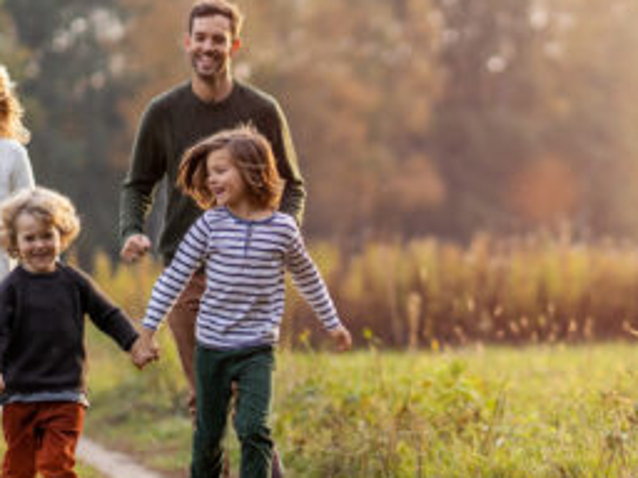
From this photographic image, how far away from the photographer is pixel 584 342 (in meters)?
18.7

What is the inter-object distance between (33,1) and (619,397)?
45.0 m

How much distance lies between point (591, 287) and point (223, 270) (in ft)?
40.4

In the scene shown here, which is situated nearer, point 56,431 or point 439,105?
point 56,431

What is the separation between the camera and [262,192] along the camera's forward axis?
8.06 meters

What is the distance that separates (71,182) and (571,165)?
606 inches

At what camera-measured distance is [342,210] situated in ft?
164

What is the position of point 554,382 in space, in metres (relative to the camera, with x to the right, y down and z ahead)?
(1.76, 1.07, 12.82)

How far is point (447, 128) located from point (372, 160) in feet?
19.0

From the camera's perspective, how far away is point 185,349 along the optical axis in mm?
9472

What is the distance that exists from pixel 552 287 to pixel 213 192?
11.8 meters

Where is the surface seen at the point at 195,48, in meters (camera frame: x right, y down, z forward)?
(-0.62, -0.96, 8.77)

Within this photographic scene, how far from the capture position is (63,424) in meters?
8.09

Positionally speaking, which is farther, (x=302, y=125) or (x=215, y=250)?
(x=302, y=125)

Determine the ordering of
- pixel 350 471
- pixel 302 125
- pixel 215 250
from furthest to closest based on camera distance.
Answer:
pixel 302 125 > pixel 350 471 > pixel 215 250

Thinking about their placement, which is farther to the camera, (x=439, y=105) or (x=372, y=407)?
(x=439, y=105)

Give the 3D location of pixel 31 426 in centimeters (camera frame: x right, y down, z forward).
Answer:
(-135, 88, 818)

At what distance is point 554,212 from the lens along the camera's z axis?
178ft

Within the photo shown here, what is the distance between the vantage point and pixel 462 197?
178 ft

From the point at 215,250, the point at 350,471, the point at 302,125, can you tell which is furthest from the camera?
the point at 302,125

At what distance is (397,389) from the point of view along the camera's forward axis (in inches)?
444

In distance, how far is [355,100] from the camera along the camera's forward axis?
48.9 m

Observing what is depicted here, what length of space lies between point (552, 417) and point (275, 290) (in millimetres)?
3008
